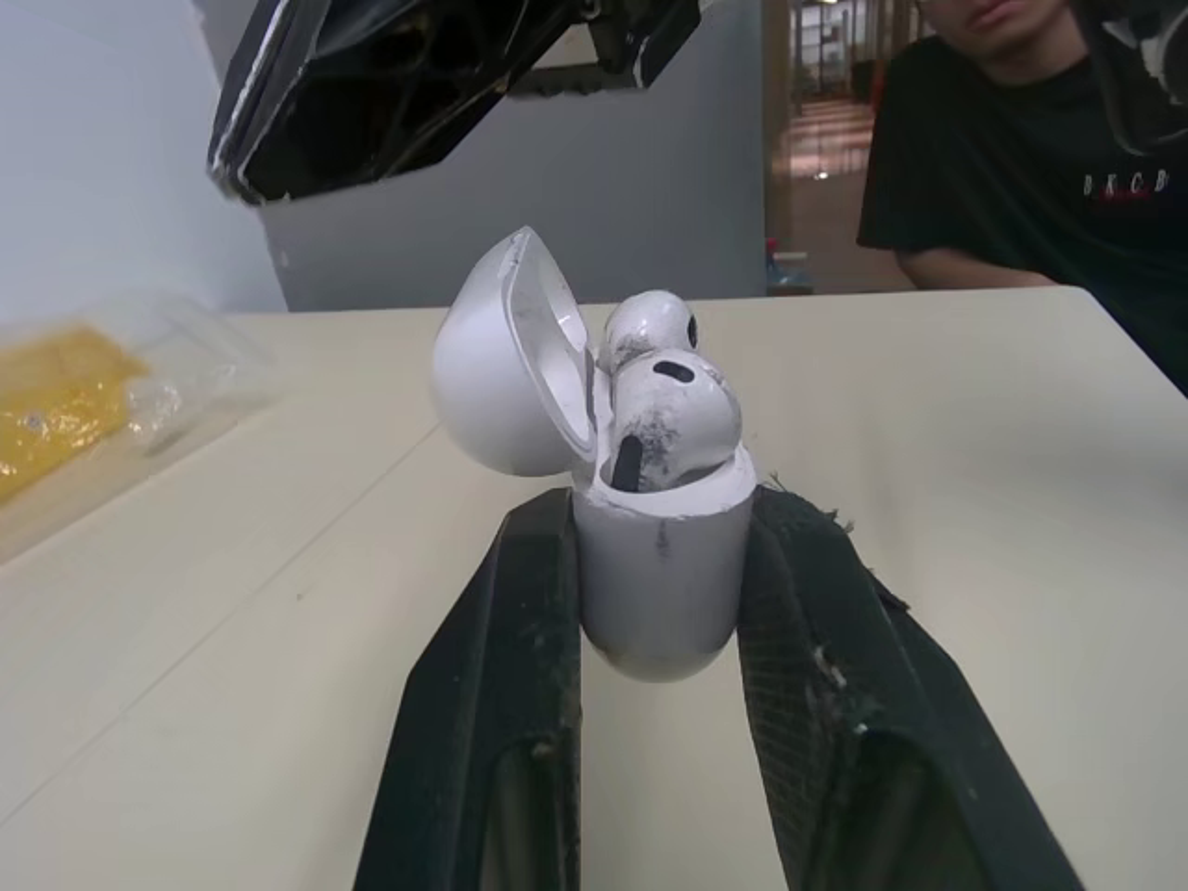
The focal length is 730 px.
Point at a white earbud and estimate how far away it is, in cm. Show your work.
Location: (678, 416)
Edges: (676, 488), (678, 348)
Apparent size = √((678 - 676)² + (488 - 348)²) = 140 px
True size ≈ 1.6 cm
Depth = focal length · true size / apparent size = 730 · 1.6 / 140 = 8.3 cm
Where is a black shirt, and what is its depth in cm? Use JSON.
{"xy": [1016, 177], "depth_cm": 83.3}
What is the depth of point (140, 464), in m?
0.455
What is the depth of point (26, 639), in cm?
30.8
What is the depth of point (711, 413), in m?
0.077
